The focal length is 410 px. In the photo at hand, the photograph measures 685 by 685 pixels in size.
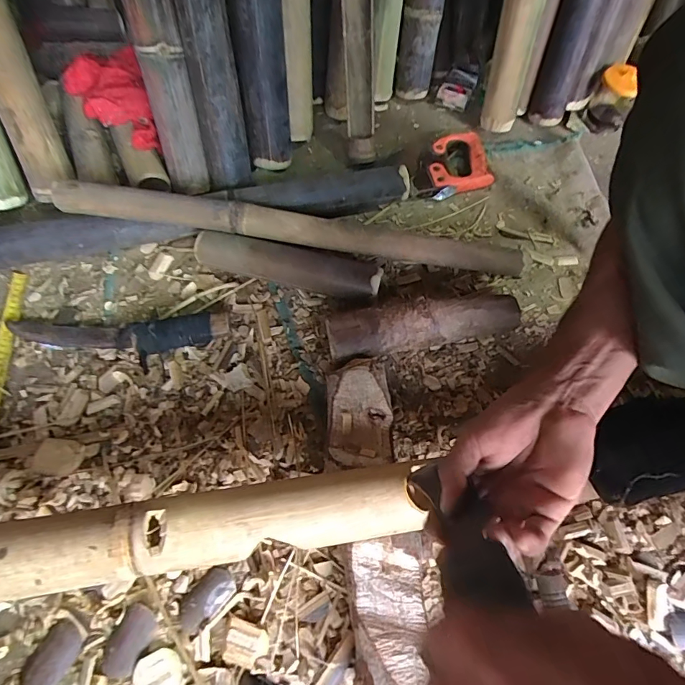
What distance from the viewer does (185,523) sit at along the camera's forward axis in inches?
14.10

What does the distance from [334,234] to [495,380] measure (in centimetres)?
29.5

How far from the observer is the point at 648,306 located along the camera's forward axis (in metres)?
0.267

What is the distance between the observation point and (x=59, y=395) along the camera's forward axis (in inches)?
20.42

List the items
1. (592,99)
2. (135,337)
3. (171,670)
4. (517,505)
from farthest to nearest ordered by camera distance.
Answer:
(592,99)
(135,337)
(171,670)
(517,505)

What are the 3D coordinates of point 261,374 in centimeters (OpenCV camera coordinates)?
(-10.8, 4.2, 54.4)

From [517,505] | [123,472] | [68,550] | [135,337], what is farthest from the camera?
[135,337]

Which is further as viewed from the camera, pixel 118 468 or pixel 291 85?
pixel 291 85

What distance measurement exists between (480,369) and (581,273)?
0.786ft

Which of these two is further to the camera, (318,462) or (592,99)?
(592,99)

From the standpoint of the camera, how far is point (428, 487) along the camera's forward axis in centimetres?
36.7

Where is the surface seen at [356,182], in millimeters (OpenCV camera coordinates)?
(21, -245, 631)

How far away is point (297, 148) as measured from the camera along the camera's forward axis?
721mm

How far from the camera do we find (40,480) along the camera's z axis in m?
0.470

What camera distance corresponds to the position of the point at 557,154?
0.740 metres

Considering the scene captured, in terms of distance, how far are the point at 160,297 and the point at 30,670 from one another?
0.426 metres

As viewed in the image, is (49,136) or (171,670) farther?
(49,136)

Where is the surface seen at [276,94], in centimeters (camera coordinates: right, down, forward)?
(-10.1, -37.9, 62.9)

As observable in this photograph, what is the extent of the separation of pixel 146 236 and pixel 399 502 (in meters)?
0.501

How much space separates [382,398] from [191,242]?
15.04 inches

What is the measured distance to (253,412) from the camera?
51.8 cm

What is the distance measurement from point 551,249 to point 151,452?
641 mm

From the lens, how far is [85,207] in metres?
0.536
